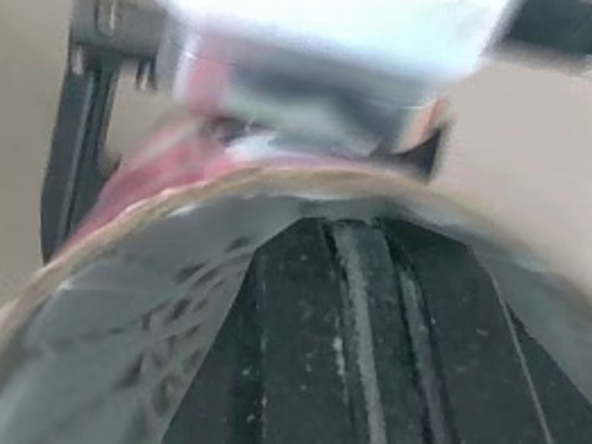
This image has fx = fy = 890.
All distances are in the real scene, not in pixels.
distance between pixel x=413, y=112 and pixel x=350, y=134:
1.0 cm
depth of pixel x=311, y=141:
13.3 cm
estimated depth of pixel x=193, y=293:
11.5 cm
